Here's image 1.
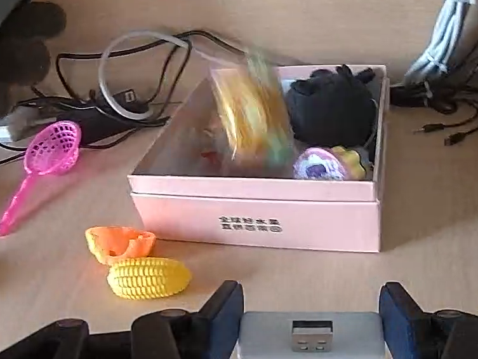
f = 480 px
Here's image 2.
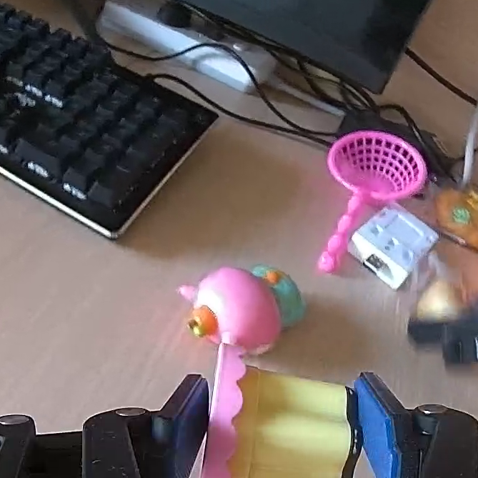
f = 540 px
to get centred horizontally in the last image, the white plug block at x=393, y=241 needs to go left.
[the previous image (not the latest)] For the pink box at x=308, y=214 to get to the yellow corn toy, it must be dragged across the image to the left.
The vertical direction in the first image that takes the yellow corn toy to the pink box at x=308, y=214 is up.
